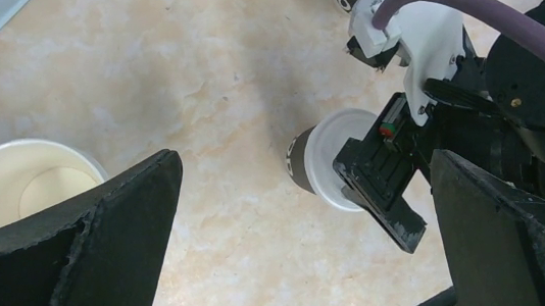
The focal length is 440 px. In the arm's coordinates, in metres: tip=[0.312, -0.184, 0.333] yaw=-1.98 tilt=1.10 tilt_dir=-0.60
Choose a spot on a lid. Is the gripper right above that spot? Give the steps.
Lid: pixel (346, 124)
Going straight down, the gripper lands at: (195, 181)
Offset right in the picture ≈ 0.110 m
Offset up in the picture ≈ 0.047 m
Picture right, in the arm's axes = (cos(yaw), sin(yaw)) = (cos(-1.98), sin(-1.98)) = (-0.398, -0.917)
Picture up, in the arm's axes = (-sin(yaw), cos(yaw)) = (0.917, -0.398)
Move = offset right × picture right + offset up × picture up = 0.110 × (-0.398, -0.917) + 0.047 × (0.917, -0.398) = (-0.001, -0.120) m
Goal = tip + move = (0.312, -0.184) + (-0.001, -0.120) = (0.311, -0.304) m
Distance to move = √((-0.001)² + (-0.120)²) = 0.120 m
Lined up (within 0.02 m)? 0.120 ≥ 0.02, so no
